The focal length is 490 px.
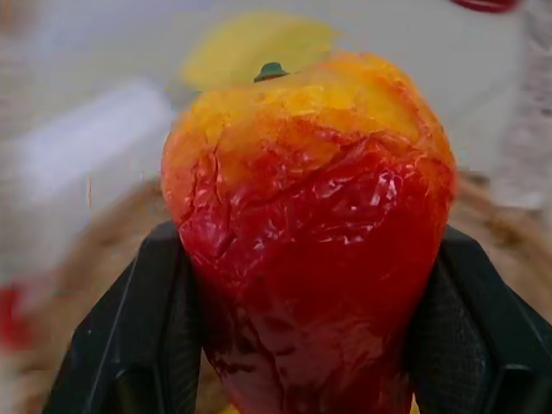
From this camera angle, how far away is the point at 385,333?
0.07 metres

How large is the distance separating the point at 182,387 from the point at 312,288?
0.02 m

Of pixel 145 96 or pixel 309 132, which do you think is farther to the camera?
pixel 145 96

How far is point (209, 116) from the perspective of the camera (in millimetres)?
76

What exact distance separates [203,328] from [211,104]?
0.04 metres

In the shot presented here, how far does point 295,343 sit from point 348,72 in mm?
43

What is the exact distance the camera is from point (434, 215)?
2.86 inches

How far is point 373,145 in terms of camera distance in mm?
69

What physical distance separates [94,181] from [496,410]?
24.4cm

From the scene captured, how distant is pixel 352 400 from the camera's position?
0.08 metres

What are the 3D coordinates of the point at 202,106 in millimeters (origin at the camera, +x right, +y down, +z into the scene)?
(-12, -16, 79)

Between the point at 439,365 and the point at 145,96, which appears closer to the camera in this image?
the point at 439,365

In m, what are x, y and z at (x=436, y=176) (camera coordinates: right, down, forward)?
(0.024, -0.005, 0.073)

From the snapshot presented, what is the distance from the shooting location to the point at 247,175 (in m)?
0.07

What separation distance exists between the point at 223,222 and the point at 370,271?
2.2 centimetres

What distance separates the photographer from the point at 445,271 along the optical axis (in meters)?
0.07

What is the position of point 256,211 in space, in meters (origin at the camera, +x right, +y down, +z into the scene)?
(-0.003, 0.001, 0.069)

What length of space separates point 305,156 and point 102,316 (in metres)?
0.04

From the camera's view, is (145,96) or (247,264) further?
(145,96)

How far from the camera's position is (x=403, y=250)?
71 millimetres

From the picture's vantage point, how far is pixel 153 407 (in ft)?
0.20
